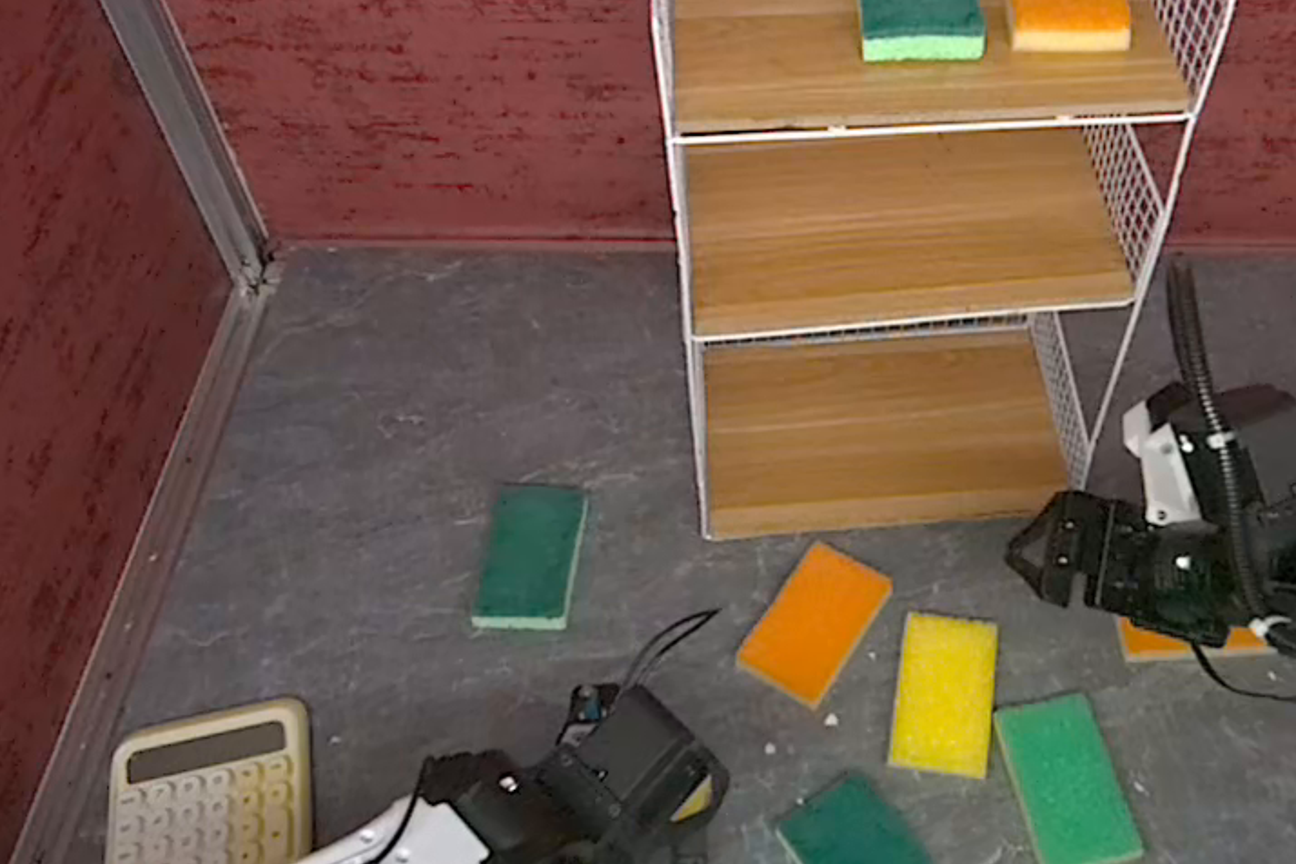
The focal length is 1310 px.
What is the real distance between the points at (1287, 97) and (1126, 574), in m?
0.559
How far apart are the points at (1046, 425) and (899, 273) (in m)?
0.310
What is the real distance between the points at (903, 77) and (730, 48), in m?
0.104
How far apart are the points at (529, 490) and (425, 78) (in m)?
0.368
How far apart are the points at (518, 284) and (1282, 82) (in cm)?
70.0
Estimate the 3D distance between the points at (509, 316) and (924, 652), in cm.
49.9
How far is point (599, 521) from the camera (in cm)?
105.0
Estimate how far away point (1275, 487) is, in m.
0.653
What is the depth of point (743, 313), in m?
0.860
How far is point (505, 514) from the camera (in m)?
1.052
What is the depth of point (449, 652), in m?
0.979
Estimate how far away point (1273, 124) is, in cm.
114.5
